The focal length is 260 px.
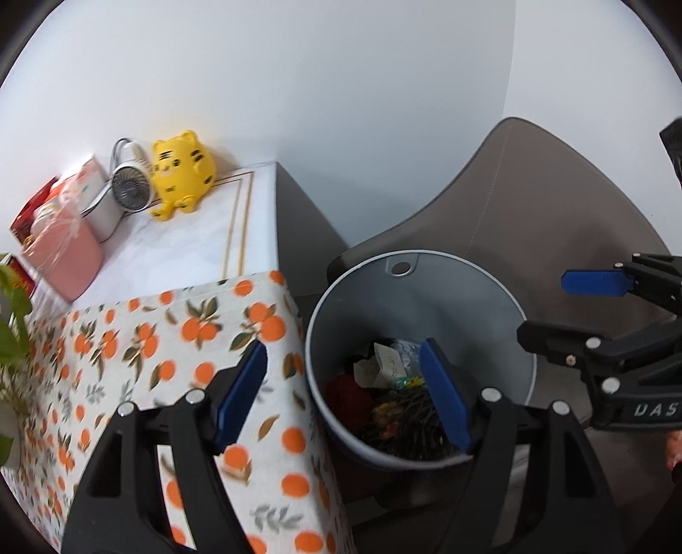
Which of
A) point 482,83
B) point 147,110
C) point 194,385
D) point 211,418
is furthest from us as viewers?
point 482,83

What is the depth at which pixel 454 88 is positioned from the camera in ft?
1.263

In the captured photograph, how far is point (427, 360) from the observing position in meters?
0.105

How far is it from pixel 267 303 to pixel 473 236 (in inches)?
12.68

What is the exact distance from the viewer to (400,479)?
0.321m

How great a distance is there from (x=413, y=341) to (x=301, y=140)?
16.89 inches

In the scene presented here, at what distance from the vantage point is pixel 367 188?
0.543 meters

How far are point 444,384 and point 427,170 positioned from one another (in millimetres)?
549

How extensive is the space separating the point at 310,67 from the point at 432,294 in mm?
411

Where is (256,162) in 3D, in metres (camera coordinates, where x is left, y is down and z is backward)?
(0.163, -0.218, -0.443)

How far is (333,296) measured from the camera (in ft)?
0.860

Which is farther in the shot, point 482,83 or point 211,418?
point 482,83

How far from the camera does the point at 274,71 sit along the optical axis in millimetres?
322

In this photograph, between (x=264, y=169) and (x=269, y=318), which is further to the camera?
(x=264, y=169)

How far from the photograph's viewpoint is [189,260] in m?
0.286

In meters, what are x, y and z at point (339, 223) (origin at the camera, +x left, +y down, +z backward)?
(0.006, -0.126, -0.600)

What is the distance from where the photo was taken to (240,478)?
5.46 inches

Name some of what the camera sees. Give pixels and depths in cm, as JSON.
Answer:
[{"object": "small paper box", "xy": [382, 362], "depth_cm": 37.2}, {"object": "orange-print cloth", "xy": [141, 341], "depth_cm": 21.2}, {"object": "grey round trash bin", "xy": [478, 298], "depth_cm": 28.7}, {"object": "yellow tiger toy", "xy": [184, 175], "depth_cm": 32.6}, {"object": "small fan", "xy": [131, 187], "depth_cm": 34.2}]
